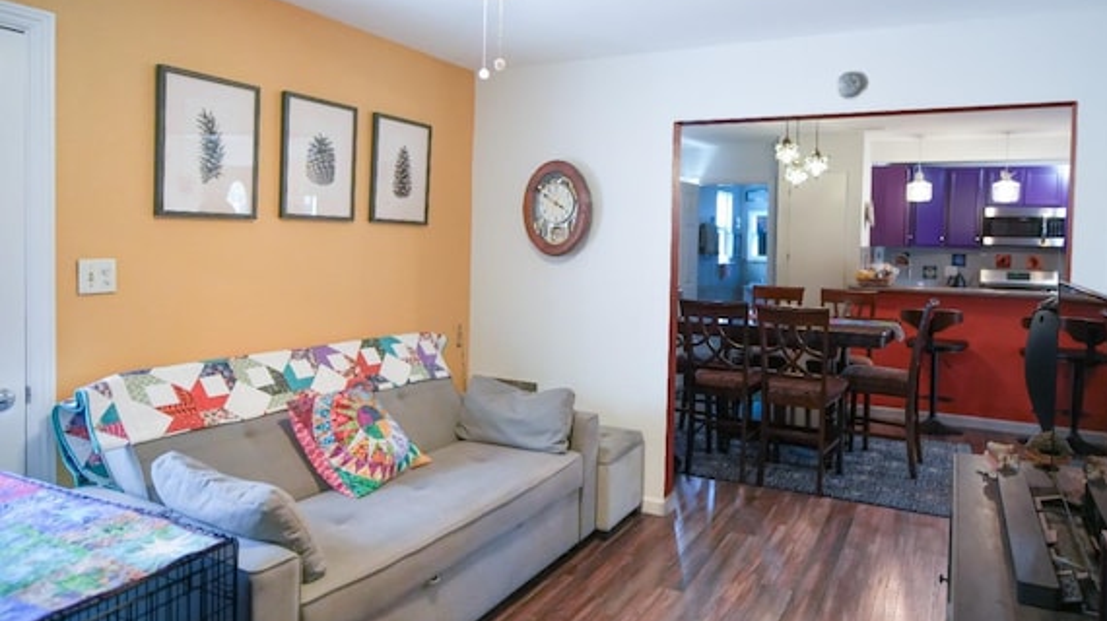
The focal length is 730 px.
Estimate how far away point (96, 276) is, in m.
2.467
